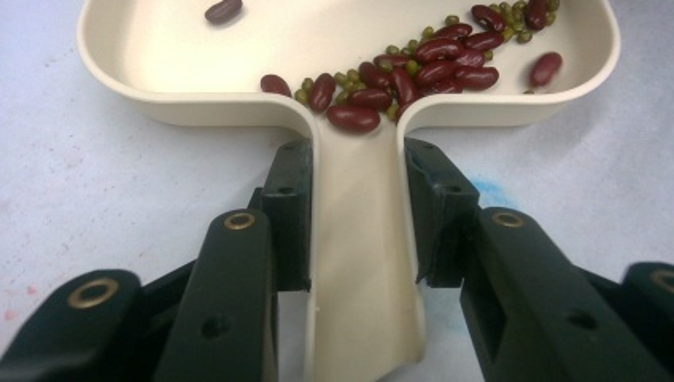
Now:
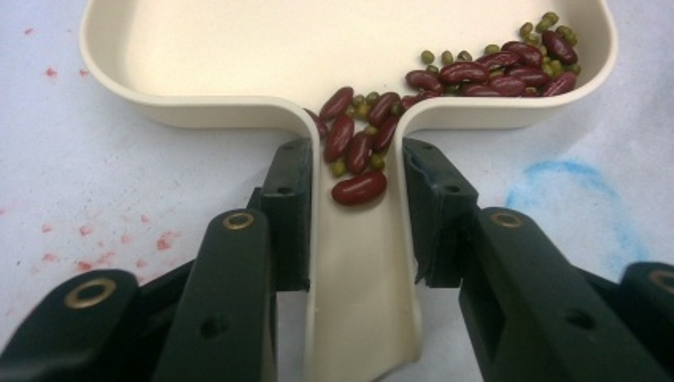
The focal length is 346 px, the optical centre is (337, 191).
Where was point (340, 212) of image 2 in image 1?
moved
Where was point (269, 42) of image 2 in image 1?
[160, 82]
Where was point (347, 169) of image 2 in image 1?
moved
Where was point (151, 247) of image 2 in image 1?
hidden
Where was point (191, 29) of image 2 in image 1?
[75, 75]
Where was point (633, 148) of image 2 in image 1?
[534, 159]
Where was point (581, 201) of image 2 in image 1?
hidden
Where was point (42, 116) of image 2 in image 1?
out of view
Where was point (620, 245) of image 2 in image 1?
hidden
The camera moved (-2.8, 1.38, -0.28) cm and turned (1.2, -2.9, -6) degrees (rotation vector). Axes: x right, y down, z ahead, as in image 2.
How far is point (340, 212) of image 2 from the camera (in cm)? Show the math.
Match in image 1: it moved, so can't triangulate
Estimated depth ≈ 10.2 cm
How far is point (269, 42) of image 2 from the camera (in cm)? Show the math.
Match in image 1: (160, 82)
Lens distortion: small
Corrected for the turn = (160, 82) rotated by (-1.2, 2.9, 6) degrees = (194, 76)
Parallax in x = 194 - 269 = -75 px
Pixels from centre = 194 - 337 = -143 px
Depth = (focal length × move right - pixels from centre × move ahead) / parallax = (346 × (-2.8) - (-143) × (-0.28)) / (-75) = (-968.8 - 40.04) / (-75) = -1008.84 / (-75) = 13.5 cm
